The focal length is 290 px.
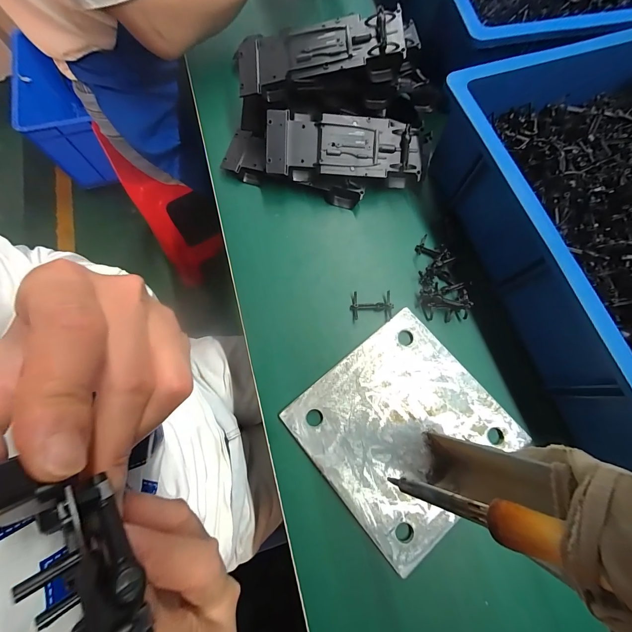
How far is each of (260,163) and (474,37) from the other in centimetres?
29.0

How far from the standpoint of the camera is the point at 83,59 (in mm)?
467

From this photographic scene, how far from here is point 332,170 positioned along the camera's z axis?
36.6 centimetres

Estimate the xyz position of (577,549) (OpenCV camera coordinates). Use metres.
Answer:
(0.108, 0.097, 0.121)

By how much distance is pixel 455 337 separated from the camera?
0.362 m

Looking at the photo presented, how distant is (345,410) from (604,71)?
0.518m

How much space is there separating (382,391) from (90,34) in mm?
652

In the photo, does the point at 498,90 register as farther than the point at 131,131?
No

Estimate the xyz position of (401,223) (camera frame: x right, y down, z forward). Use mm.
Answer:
(116, -126, 398)

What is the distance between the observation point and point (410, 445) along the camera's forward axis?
31.4 centimetres

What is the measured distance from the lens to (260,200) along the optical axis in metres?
0.402

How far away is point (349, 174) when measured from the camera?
0.369 m

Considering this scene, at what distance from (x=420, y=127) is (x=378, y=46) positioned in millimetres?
99

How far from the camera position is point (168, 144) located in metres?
0.589

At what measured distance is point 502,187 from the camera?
314 mm

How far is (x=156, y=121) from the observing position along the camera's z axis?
549 mm

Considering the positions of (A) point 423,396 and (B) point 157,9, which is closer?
(A) point 423,396

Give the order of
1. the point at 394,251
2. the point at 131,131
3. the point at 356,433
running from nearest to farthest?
the point at 356,433, the point at 394,251, the point at 131,131

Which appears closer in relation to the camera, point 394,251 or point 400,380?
point 400,380

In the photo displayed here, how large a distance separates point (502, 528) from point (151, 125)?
2.416ft

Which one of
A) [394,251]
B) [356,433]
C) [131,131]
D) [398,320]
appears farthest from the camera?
[131,131]

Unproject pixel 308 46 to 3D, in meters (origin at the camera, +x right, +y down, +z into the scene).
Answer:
(-0.009, -0.316, 0.342)

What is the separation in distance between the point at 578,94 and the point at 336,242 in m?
0.357
